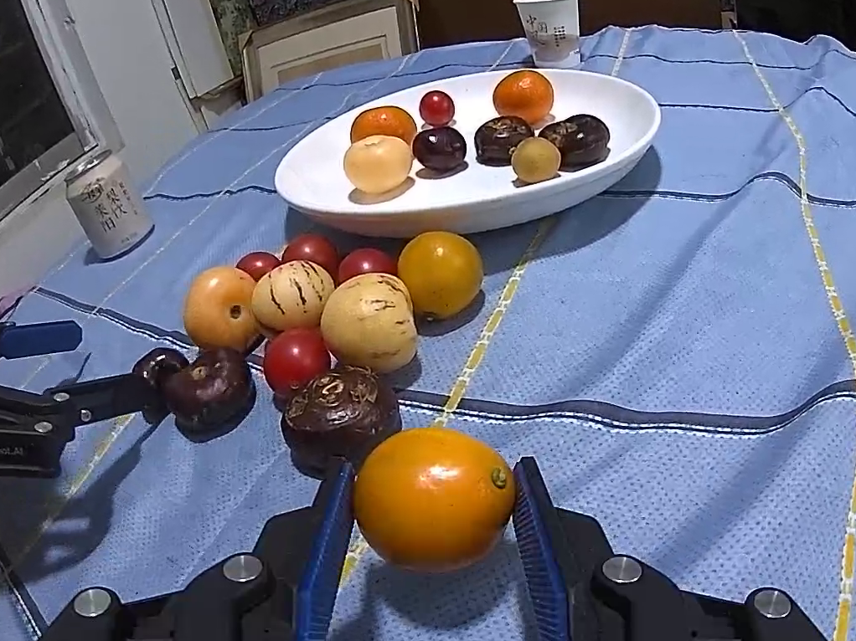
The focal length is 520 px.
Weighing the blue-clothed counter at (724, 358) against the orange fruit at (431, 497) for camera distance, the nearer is the orange fruit.
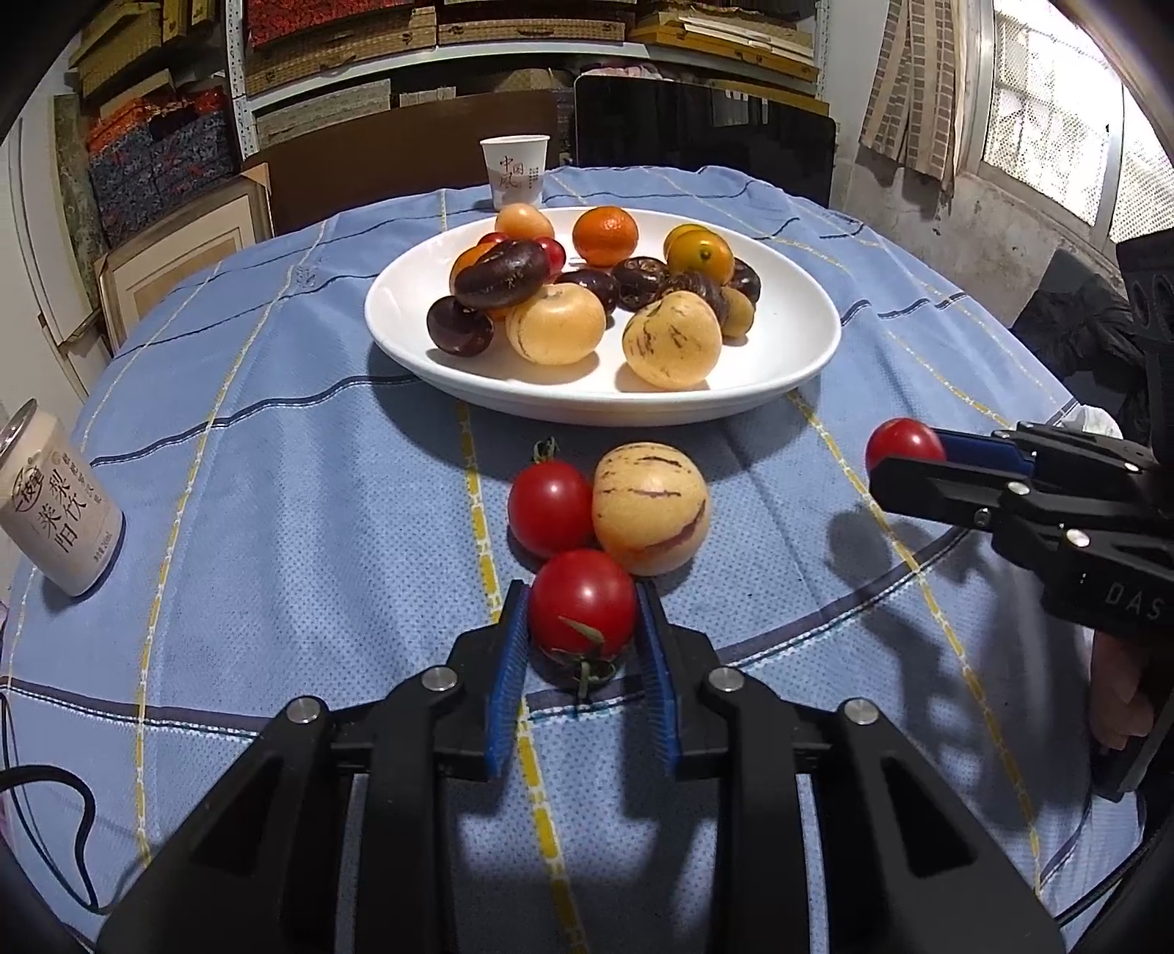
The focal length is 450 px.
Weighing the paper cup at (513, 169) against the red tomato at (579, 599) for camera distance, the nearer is the red tomato.
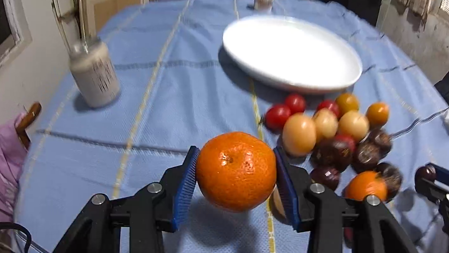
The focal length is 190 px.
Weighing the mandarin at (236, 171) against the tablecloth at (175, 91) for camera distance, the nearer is the mandarin.
